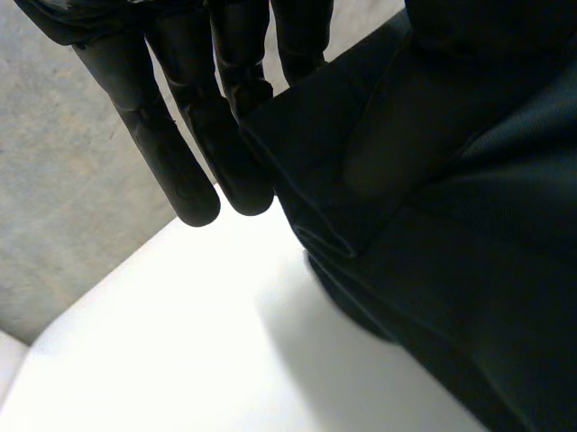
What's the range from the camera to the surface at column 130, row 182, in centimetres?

53.9 cm

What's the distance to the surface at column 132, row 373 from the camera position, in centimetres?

30.9 cm

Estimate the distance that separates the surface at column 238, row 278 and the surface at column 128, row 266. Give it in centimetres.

29.1 cm

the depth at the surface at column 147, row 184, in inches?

21.6 in

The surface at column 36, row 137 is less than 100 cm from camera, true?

yep

